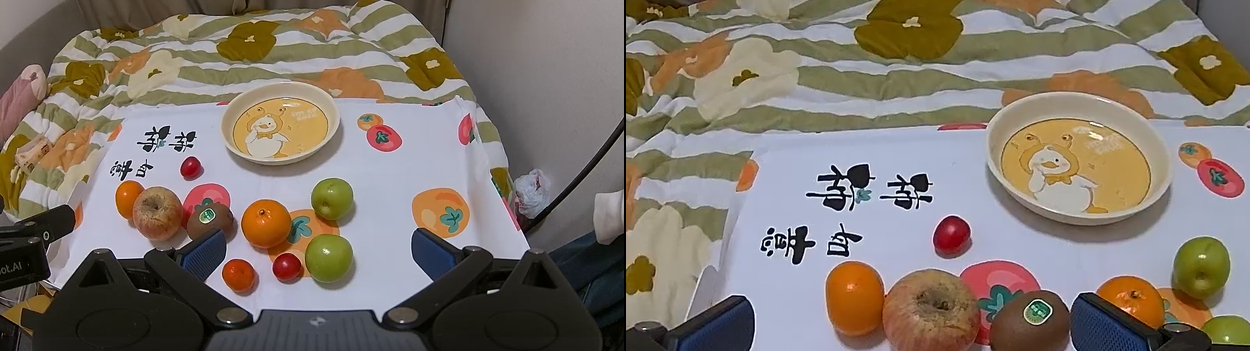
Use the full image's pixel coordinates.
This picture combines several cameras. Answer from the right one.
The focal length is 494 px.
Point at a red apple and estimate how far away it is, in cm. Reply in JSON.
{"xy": [931, 318], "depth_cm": 32.5}
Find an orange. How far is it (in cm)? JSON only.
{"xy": [854, 298], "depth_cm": 35.8}
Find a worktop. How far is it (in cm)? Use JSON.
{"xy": [1051, 244], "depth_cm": 43.4}
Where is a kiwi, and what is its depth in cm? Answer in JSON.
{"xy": [1029, 326], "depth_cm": 33.9}
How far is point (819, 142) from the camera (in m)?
0.576
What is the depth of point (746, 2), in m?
1.350
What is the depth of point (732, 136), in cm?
91.7
